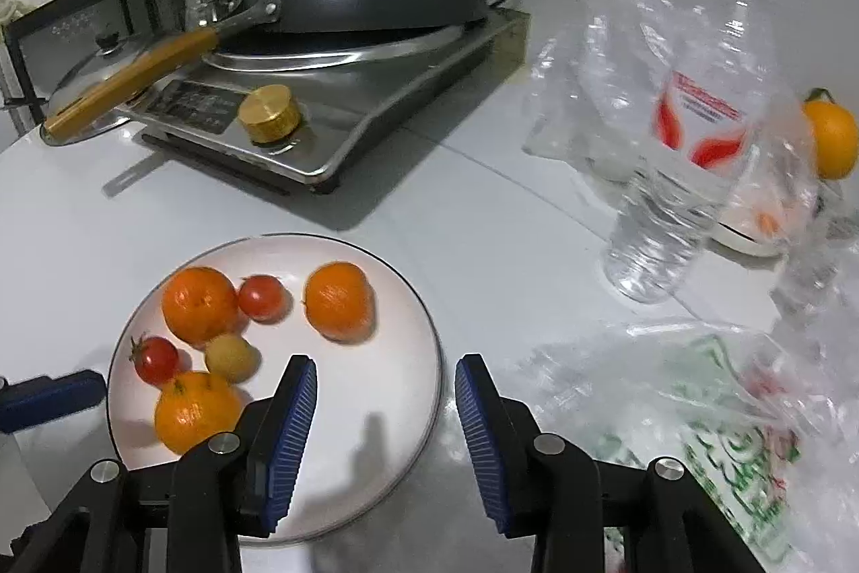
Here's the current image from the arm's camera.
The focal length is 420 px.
> Project the centers of the red tomato at <153, 355> and the smaller orange at <340, 306> onto the image's horizontal axis. Which end of the resulting interval, right or left, comes from the smaller orange at <340, 306>?
Right
> Which direction, left or right as seen in the image, should the red tomato at <153, 355> be nudged to get it farther from the smaller orange at <340, 306>?
Left
